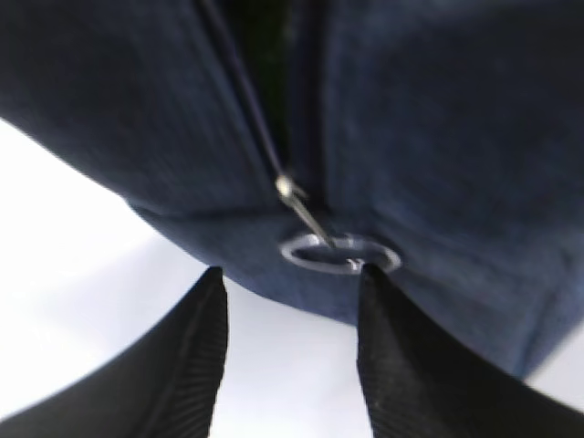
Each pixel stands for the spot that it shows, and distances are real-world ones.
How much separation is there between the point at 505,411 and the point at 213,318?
0.060 m

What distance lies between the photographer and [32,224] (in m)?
0.253

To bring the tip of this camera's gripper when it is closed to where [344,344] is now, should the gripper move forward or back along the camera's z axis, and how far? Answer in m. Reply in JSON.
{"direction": "forward", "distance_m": 0.067}

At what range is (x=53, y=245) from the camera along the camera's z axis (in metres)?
0.243

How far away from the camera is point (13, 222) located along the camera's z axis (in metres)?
0.257

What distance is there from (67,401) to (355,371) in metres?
0.138

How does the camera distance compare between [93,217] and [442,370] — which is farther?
[93,217]

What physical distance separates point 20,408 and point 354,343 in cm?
15.9

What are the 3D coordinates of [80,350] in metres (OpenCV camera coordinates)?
(-0.101, 0.070, 0.213)

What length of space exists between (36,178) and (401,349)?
257mm

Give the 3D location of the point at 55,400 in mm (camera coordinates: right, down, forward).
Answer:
(-34, 28, 65)

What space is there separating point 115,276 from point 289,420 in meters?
0.111

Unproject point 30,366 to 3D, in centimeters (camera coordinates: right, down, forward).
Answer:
(-12.7, 7.9, 21.7)

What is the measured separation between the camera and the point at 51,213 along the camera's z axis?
0.253 metres

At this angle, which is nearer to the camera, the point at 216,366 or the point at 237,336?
the point at 216,366

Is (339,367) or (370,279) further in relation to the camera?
(339,367)

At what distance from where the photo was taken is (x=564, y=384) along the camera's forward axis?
16.2cm

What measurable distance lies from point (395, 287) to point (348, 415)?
3.85 inches

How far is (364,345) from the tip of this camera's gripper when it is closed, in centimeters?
2.5

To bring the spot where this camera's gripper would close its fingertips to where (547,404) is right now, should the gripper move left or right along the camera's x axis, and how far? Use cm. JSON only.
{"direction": "right", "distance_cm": 3.7}

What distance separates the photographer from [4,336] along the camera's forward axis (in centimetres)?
22.7

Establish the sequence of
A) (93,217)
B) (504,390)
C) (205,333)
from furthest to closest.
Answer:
1. (93,217)
2. (205,333)
3. (504,390)

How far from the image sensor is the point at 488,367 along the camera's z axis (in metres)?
0.074

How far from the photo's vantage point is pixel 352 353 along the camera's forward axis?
0.612ft

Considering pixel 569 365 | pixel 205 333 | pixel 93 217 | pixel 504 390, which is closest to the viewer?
pixel 504 390

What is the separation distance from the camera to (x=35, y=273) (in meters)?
0.239

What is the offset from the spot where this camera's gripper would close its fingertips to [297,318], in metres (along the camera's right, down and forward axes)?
(0.002, 0.025, 0.074)
